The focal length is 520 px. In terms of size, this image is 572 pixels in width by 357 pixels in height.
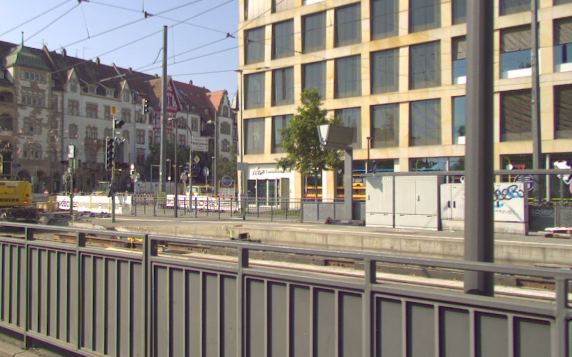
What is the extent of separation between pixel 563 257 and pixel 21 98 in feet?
225

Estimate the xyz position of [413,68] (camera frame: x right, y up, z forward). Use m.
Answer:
(8.36, 7.18, 36.87)

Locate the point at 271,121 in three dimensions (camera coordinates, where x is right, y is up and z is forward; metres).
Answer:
(-1.24, 4.50, 42.75)

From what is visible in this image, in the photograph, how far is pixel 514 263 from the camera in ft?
39.9

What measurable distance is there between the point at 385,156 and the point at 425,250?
2467 centimetres

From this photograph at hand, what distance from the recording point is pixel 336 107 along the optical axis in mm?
39405

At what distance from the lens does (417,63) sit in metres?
36.9

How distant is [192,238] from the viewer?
56.5 feet

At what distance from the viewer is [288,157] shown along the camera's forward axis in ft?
114

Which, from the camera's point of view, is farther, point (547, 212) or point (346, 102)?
point (346, 102)

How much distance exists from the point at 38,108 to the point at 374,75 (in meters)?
49.6

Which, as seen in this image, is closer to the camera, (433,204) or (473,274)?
(473,274)

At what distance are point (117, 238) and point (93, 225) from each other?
5243 millimetres

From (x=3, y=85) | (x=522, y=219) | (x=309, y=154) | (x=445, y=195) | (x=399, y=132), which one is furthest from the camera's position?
(x=3, y=85)

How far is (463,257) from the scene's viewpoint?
12.7 metres

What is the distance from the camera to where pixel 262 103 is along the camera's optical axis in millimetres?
43366

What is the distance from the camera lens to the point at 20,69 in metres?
65.6

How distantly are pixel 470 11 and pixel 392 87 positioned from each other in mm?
36244

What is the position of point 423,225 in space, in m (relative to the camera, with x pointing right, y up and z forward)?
(4.26, -1.44, 17.54)

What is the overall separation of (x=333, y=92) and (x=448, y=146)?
910 cm

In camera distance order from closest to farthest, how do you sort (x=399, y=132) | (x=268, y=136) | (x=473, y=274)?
(x=473, y=274) → (x=399, y=132) → (x=268, y=136)

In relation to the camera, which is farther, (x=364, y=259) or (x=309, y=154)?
(x=309, y=154)

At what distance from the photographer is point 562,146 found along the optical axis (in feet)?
105
